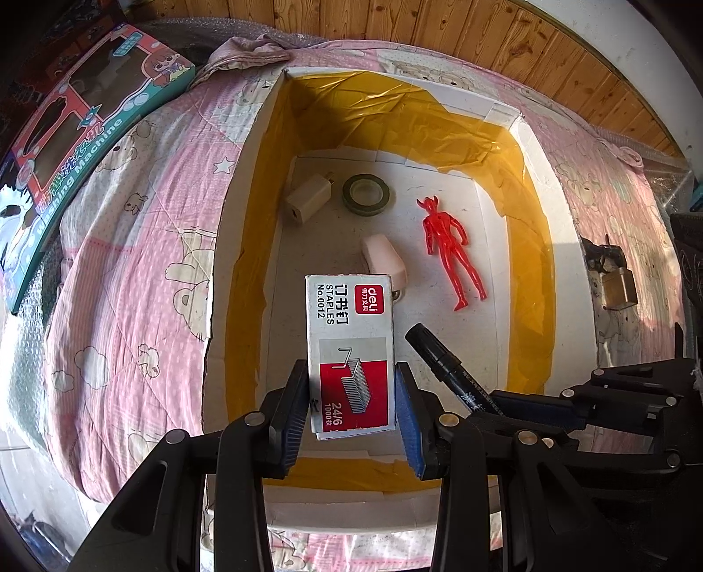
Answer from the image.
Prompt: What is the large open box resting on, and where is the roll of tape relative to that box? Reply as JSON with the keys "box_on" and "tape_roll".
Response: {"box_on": "pink patterned quilt", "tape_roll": "in the open box"}

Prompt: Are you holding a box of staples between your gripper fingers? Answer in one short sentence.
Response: Yes, I am holding a box of staples between my gripper fingers.

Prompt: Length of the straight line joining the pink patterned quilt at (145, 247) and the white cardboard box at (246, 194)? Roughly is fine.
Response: 18 cm

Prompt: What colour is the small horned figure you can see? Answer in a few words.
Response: Bright red

